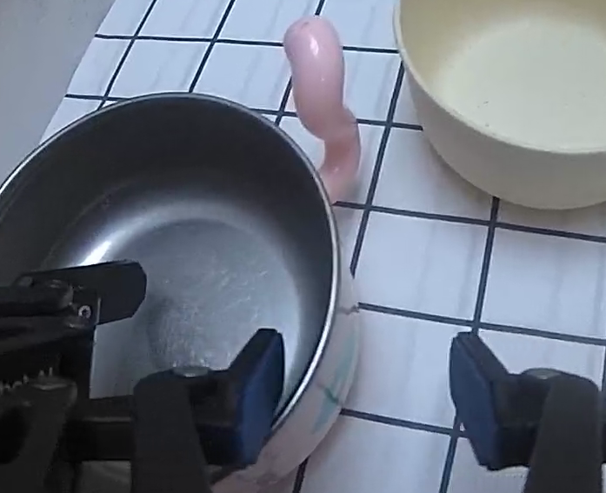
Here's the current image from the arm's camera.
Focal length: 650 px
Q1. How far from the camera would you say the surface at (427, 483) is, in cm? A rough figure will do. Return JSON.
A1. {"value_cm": 20}

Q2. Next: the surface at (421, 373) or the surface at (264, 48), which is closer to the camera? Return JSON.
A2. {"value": "surface at (421, 373)"}

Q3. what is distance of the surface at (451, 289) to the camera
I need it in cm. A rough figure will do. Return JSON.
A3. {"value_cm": 22}

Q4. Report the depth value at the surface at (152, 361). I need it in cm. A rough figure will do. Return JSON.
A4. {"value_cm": 19}

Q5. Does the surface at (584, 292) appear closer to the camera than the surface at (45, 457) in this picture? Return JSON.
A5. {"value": false}

